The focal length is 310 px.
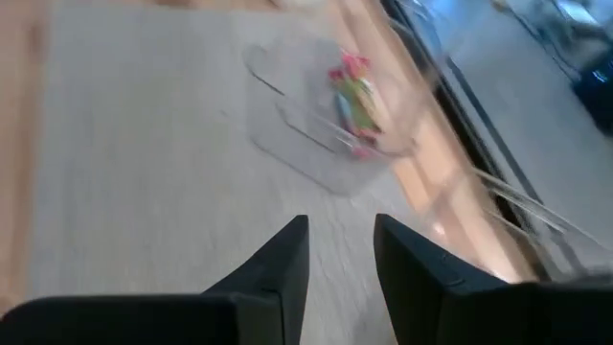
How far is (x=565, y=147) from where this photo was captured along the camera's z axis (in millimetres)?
1922

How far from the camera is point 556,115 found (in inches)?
81.33

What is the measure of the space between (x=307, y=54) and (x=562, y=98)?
2.52m

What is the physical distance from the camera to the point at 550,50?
2484 millimetres

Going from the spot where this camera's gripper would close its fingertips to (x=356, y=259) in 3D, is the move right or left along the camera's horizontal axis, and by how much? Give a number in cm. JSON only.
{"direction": "right", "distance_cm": 3.5}

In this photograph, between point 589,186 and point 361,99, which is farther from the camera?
point 589,186

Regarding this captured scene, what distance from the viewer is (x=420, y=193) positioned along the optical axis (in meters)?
0.38

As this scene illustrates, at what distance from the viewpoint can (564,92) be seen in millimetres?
2228

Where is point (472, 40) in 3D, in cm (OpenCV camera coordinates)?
(117.7, -97.1, 226.3)

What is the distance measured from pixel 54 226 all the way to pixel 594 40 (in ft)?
11.41

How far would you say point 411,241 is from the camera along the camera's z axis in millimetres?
81

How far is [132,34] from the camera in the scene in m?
0.38

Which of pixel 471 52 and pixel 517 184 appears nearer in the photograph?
pixel 517 184

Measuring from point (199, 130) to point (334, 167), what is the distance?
0.514ft

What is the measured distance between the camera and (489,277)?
2.43 inches

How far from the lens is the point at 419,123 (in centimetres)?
44.1

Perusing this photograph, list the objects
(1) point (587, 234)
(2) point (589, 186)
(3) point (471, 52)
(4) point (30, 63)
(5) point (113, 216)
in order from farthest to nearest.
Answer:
(3) point (471, 52), (2) point (589, 186), (1) point (587, 234), (4) point (30, 63), (5) point (113, 216)

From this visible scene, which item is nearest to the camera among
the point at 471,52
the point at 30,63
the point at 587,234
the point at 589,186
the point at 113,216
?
the point at 113,216

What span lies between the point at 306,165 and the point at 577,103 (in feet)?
8.82

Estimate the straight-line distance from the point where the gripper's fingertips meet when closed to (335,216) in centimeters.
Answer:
22.9

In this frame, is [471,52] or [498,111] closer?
[498,111]

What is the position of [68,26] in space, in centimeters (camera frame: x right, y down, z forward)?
(-28.4, -17.1, 35.9)

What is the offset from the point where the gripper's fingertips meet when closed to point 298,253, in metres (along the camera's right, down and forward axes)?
(-0.014, 0.001, -0.033)

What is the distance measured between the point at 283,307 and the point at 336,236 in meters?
0.27

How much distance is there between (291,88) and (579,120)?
2.53 meters

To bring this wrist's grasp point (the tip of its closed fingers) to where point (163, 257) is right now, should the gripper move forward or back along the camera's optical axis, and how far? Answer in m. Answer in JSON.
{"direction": "forward", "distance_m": 0.163}

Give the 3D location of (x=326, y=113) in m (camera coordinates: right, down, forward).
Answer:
(0.018, -0.077, 0.401)
